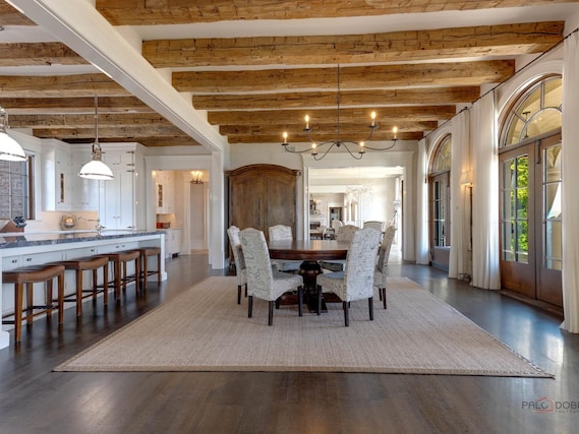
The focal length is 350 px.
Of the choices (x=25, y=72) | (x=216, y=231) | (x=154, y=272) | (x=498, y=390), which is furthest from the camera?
(x=216, y=231)

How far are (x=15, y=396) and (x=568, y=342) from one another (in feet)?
13.0

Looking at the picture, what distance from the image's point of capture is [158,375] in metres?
2.34

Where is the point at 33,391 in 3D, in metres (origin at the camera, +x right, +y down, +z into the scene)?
(-1.54, 1.05, 2.14)

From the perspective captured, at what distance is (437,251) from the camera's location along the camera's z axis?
7331mm

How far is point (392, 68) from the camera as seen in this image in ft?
15.0

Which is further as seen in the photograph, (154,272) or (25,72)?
(154,272)

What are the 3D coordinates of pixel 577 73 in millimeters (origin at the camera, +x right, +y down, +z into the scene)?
(2580, -1285, 3126)

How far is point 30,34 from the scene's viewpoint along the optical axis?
353 centimetres

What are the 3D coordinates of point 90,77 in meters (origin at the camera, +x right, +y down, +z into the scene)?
(-2.58, -1.80, 4.60)

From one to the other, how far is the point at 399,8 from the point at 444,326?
112 inches

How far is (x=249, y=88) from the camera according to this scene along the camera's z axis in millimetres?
4773

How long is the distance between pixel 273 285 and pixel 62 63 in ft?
10.7

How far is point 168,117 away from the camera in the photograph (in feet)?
15.8

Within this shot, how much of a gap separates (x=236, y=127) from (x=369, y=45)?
13.3ft

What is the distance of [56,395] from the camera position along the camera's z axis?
6.86ft

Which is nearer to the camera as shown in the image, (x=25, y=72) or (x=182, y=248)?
(x=25, y=72)

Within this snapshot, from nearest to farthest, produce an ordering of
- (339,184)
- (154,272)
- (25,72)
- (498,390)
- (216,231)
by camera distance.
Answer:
(498,390) → (25,72) → (154,272) → (216,231) → (339,184)

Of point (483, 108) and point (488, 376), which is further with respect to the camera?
point (483, 108)

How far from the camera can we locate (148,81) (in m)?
3.87

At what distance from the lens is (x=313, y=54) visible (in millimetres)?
3805

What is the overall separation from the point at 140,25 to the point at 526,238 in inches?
196

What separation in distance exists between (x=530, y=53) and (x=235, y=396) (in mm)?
4504
